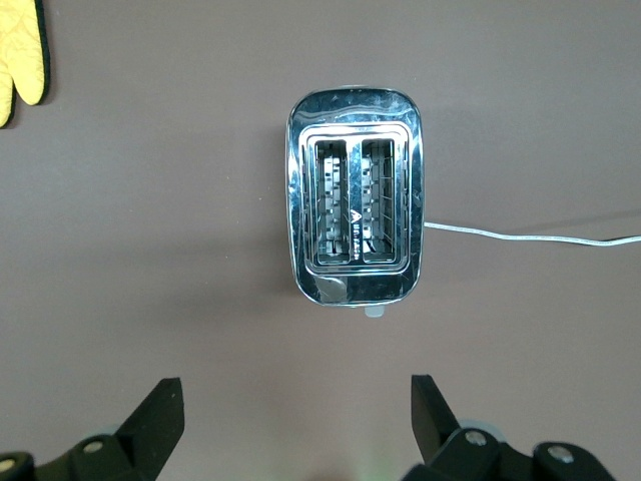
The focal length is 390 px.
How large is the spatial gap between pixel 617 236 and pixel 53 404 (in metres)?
0.996

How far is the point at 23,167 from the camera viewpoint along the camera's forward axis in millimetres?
607

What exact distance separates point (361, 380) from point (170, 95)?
554mm

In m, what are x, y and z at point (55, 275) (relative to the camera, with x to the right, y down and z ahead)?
(-0.444, 0.055, 0.638)

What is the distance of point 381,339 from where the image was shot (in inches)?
25.64

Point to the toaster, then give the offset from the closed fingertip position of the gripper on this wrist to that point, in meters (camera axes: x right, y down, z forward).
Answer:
(355, 210), offset (0.047, -0.095, 0.280)

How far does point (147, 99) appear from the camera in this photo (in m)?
0.588

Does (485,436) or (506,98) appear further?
(506,98)

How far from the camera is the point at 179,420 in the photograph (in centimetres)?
14.8

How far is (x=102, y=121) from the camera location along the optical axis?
1.949ft

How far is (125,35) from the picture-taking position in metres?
0.572

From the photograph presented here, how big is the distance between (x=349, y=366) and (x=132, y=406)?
389mm

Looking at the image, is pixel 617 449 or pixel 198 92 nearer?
pixel 198 92

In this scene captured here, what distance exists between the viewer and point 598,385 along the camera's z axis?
66.0cm

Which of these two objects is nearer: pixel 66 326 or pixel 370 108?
pixel 370 108

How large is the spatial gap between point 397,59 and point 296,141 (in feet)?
0.861

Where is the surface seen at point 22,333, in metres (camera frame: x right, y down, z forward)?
(-0.514, 0.156, 0.657)

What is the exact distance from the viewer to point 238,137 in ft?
1.958
